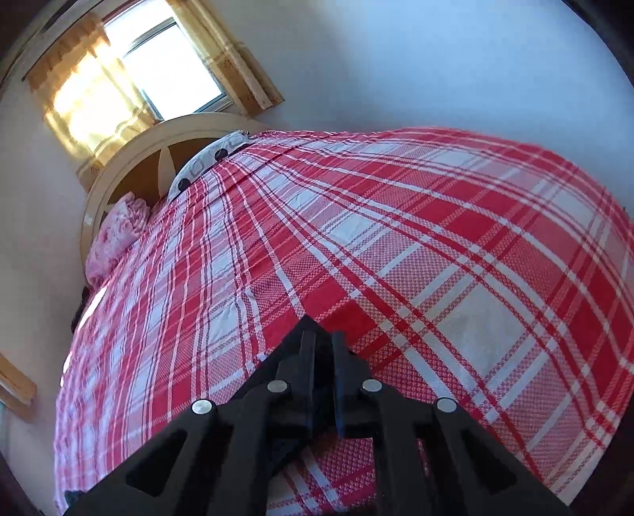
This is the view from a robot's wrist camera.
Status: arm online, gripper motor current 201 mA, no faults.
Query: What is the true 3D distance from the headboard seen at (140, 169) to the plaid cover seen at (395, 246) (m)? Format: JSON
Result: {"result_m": 1.817}
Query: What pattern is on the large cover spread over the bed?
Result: Red and white plaid
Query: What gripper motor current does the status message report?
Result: 201 mA
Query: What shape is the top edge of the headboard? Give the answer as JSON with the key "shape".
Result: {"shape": "curved arch"}
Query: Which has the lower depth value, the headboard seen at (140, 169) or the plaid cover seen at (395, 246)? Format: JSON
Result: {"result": "plaid cover"}
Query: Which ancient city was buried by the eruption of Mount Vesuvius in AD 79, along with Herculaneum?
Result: Pompeii
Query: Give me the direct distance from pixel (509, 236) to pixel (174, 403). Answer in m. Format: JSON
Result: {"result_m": 0.328}
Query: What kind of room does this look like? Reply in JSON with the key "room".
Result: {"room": "bedroom"}
